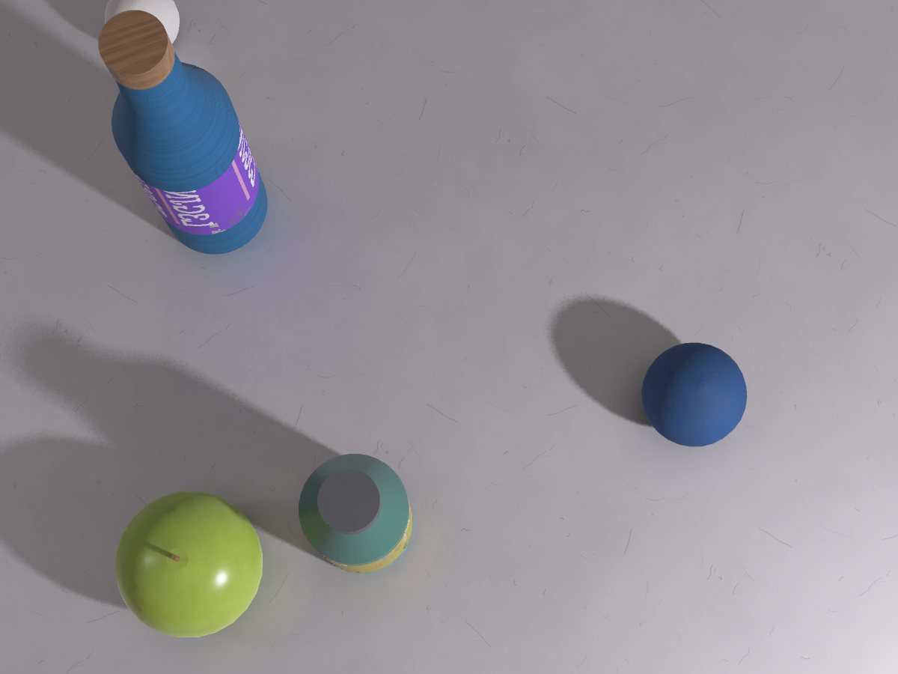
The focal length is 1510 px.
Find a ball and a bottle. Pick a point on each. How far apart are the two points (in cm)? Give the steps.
Ball: at (694, 394), depth ~ 79.4 cm
Bottle: at (182, 138), depth ~ 71.4 cm
Offset in the image plane ~ 28.4 cm
Depth offset = 79.4 - 71.4 = 8.0 cm
Distance = sqrt(offset in the image plane**2 + depth offset**2) = sqrt(28.4**2 + 8.0**2) = 29.5 cm
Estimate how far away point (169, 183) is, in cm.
74.6
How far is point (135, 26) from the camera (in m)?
0.65
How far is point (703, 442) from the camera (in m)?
0.81
